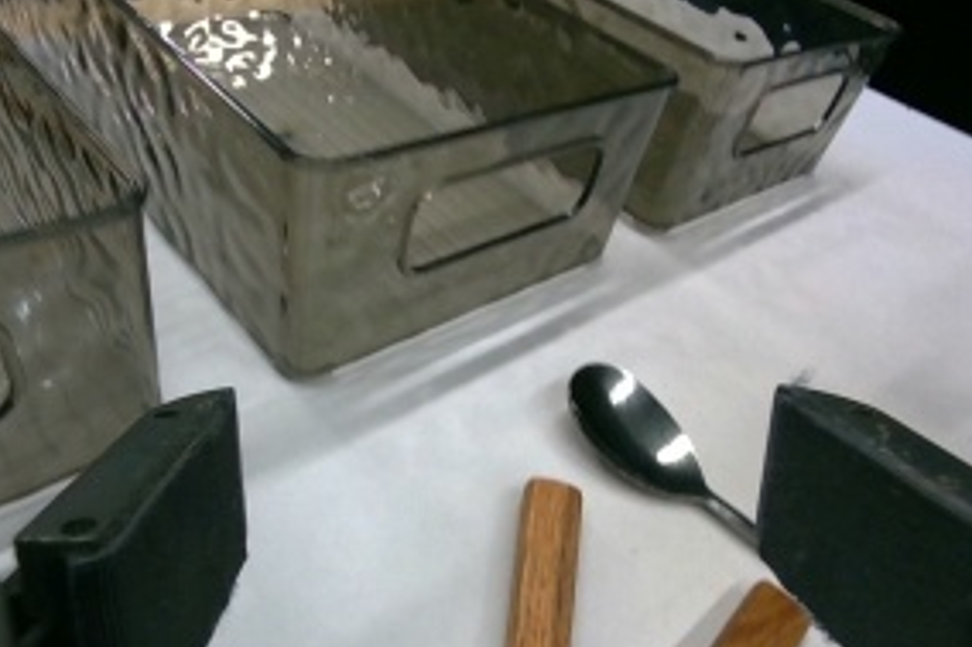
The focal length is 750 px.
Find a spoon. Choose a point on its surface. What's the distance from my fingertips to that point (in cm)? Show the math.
Where the fingertips would meet: pixel (507, 429), depth ~ 11.4 cm
Spoon: pixel (634, 433), depth ~ 22.6 cm
Forward = object depth - fingertip depth = 22.6 - 11.4 = 11.2 cm
Right of the fingertips ~ 4.8 cm
Down from the fingertips ~ 0.8 cm
Distance = sqrt(forward**2 + right**2 + down**2) = sqrt(11.2**2 + 4.8**2 + 0.8**2) = 12.2 cm
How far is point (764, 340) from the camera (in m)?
0.287
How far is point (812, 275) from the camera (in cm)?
32.7
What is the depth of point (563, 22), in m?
0.283
